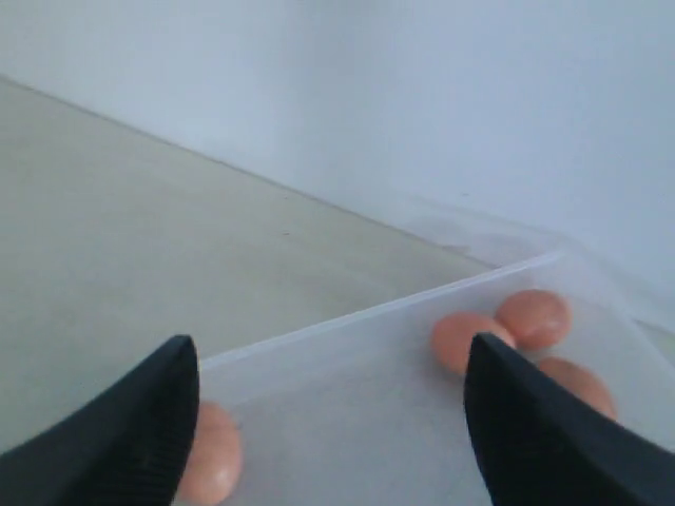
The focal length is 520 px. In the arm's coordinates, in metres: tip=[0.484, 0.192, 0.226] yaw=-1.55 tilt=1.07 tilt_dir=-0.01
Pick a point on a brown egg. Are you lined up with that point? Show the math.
Brown egg: at (535, 315)
Going straight down, the gripper lands: below the picture
Error right in the picture ≈ 0.158 m
Error up in the picture ≈ 0.142 m
Picture right, in the arm's axes = (cos(yaw), sin(yaw)) = (cos(-1.55), sin(-1.55)) = (0.021, -1.000)
Picture up, in the arm's axes = (-sin(yaw), cos(yaw)) = (1.000, 0.021)
Move = error right × picture right + error up × picture up = 0.158 × (0.021, -1.000) + 0.142 × (1.000, 0.021) = (0.145, -0.155) m
Target = tip + move = (0.484, 0.192) + (0.145, -0.155) = (0.629, 0.037) m
Distance to move = √(0.145² + (-0.155)²) = 0.212 m
Lined up (within 0.02 m)? 0.212 ≥ 0.02, so no
